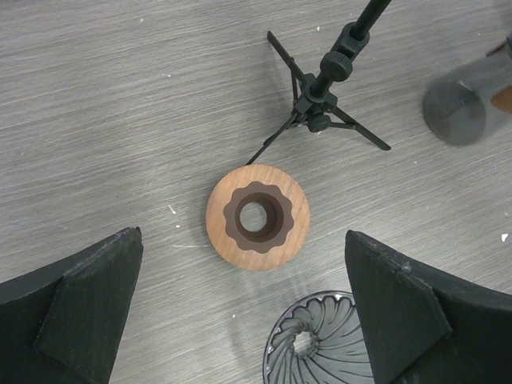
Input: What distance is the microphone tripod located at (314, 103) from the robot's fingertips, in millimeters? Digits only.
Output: 197
